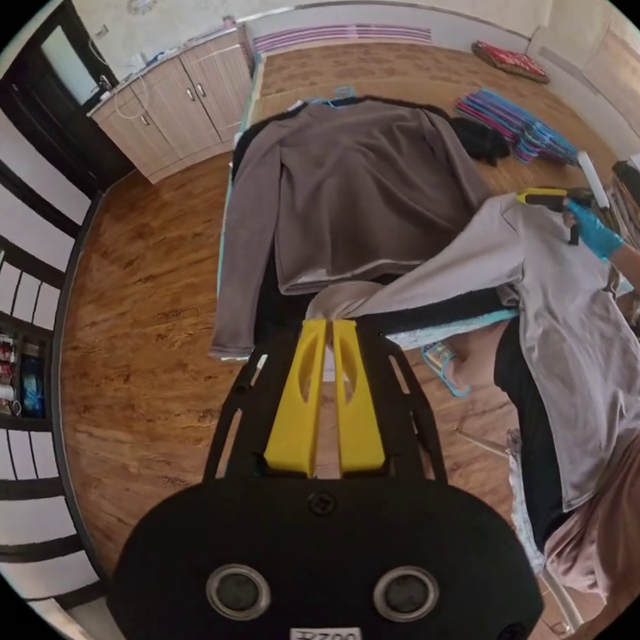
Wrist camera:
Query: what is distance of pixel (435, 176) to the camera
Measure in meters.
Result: 0.428 meters
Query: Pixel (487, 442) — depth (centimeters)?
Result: 56.7 centimeters
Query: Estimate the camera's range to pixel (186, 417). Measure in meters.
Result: 0.965 meters
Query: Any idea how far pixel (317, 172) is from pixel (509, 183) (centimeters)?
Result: 50.8 centimeters
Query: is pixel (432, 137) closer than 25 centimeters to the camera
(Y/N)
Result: N
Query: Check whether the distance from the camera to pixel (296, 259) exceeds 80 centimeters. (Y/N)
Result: N
